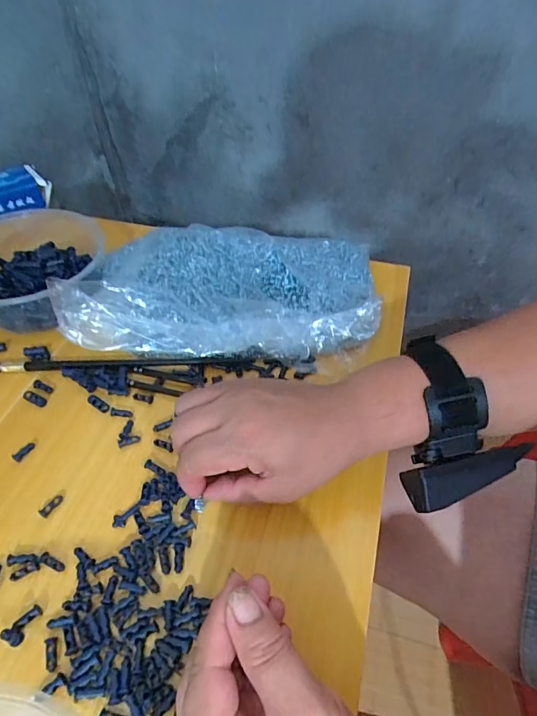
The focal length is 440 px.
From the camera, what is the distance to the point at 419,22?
0.610 m

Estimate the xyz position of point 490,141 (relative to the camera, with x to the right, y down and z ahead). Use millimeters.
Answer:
(348, -336, 718)

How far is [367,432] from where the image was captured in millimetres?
265

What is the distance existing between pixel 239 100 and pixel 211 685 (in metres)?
0.816

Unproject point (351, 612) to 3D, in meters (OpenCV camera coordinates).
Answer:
(0.050, 0.152, 0.250)

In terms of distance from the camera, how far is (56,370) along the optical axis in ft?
1.238

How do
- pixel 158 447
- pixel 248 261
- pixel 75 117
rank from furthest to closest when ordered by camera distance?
pixel 75 117
pixel 248 261
pixel 158 447

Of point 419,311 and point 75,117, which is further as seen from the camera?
point 419,311

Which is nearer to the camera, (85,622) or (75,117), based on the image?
(85,622)

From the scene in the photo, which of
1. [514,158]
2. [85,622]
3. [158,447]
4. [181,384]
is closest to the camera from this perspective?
[85,622]

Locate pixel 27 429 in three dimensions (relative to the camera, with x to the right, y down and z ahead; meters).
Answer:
(-0.186, 0.056, 0.339)

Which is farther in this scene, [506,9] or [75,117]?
[75,117]

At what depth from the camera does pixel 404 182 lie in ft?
2.605

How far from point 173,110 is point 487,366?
75.2cm

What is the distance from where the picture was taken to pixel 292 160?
0.822m

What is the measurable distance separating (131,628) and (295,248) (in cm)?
35.9

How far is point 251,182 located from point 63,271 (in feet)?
1.693

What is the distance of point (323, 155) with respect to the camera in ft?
2.658

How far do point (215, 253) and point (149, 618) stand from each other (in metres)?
0.315

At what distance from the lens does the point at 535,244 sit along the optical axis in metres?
0.790

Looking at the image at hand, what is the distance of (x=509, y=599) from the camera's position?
1.089ft

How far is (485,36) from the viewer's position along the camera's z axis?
63.1cm

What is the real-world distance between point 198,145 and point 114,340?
0.601m
